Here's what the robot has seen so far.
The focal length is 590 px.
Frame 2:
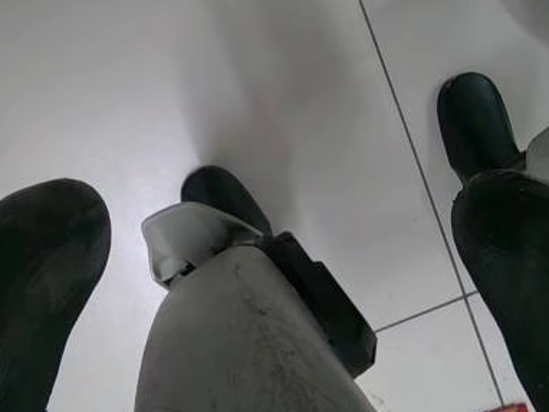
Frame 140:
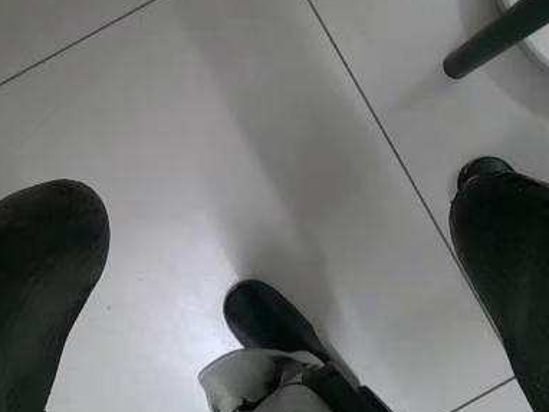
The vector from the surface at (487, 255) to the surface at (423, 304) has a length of 57.8cm.
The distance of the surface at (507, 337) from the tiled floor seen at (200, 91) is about 57.8cm.
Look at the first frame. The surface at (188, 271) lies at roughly 27.4cm from the camera.
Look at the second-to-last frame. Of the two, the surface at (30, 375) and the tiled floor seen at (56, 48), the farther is the tiled floor seen at (56, 48).
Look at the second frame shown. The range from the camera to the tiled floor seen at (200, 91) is 63.9cm.
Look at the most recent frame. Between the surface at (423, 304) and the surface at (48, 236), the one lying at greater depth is the surface at (423, 304).
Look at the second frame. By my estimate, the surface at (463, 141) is 65.9cm from the camera.
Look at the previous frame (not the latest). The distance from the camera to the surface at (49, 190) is 9.0cm.
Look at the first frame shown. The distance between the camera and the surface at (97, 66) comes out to 56.9cm.
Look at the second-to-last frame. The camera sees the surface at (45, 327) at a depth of 7.8cm.
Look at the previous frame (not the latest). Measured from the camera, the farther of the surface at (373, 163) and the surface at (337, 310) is the surface at (373, 163).
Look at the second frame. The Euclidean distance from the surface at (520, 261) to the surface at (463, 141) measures 60.6cm.
